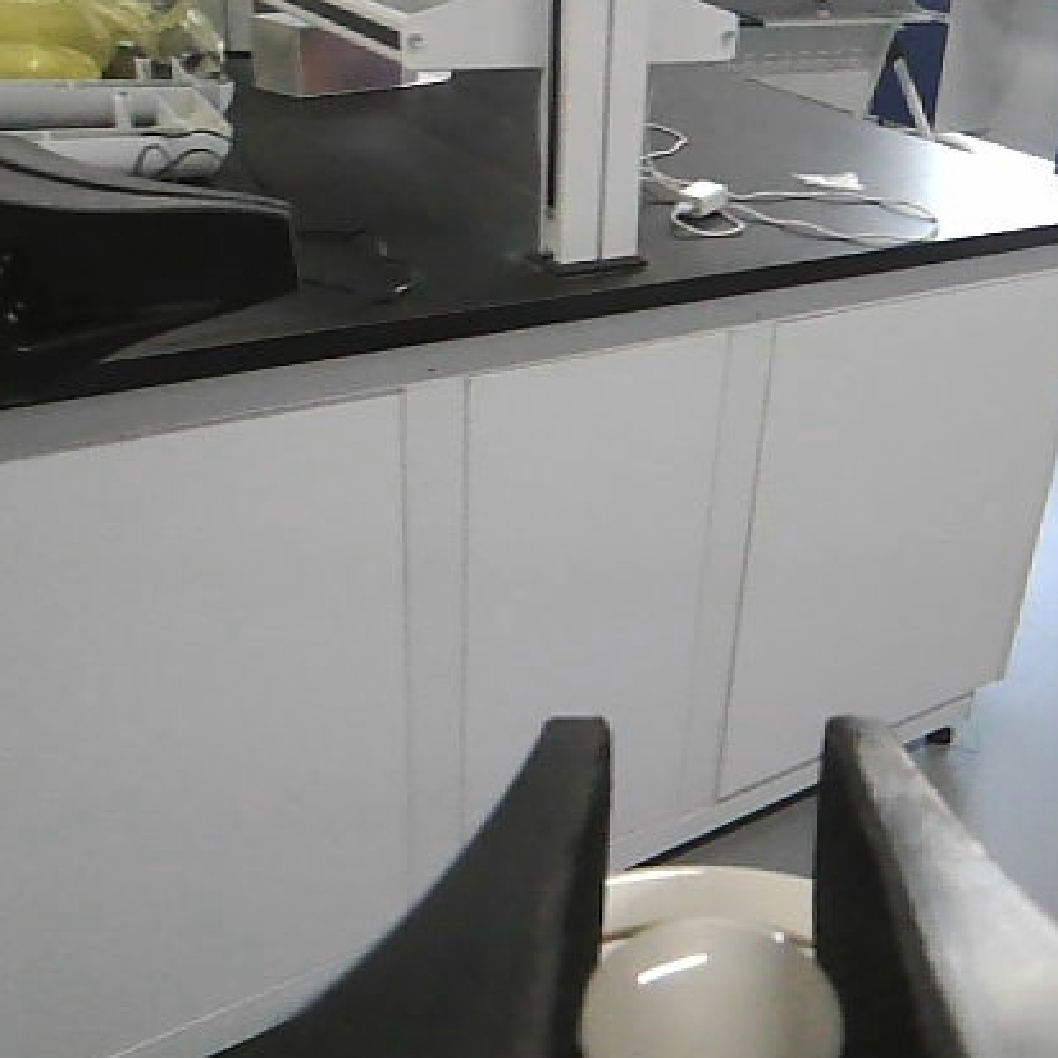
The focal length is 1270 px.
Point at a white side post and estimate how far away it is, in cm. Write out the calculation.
Pixel: (575, 152)
Endpoints: (545, 95), (645, 100)
Size in pixels = sqrt((645 - 545)**2 + (100 - 95)**2) = 100 px
Physical size ~ 8.9 cm
Distance from the camera = focal length * physical size / size in pixels = 1270 * 8.9 / 100 = 113.0 cm
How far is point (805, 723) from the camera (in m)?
1.615
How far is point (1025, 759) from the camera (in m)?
1.822
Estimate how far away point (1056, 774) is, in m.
1.793
